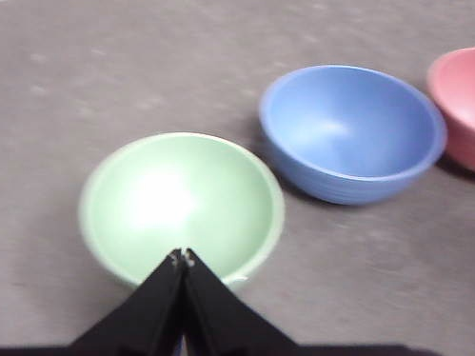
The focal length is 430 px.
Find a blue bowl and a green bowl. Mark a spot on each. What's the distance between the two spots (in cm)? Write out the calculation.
Blue bowl: at (352, 132), depth ≈ 44.1 cm
Green bowl: at (183, 203), depth ≈ 39.6 cm
Difference in the image plane ≈ 18.6 cm
Depth difference = 44.1 - 39.6 = 4.5 cm
Distance = sqrt(difference in the image plane^2 + depth difference^2) = sqrt(18.6^2 + 4.5^2) = 19.1 cm
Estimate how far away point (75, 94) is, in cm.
53.9
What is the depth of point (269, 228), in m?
0.31
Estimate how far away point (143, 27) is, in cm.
63.7
